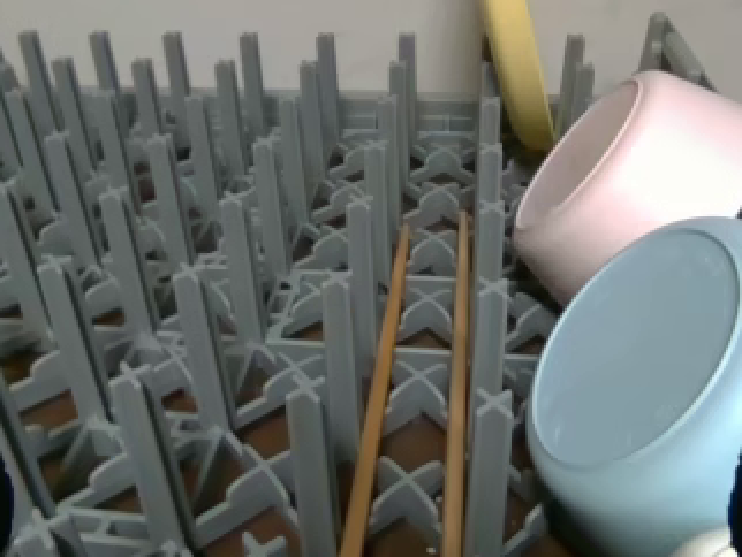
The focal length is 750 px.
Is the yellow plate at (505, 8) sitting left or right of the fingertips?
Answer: right
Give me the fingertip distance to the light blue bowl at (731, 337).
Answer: 13.4 centimetres
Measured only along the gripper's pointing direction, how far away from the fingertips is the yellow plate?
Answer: 32.5 centimetres
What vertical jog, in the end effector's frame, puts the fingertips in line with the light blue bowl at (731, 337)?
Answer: down by 4.0 centimetres
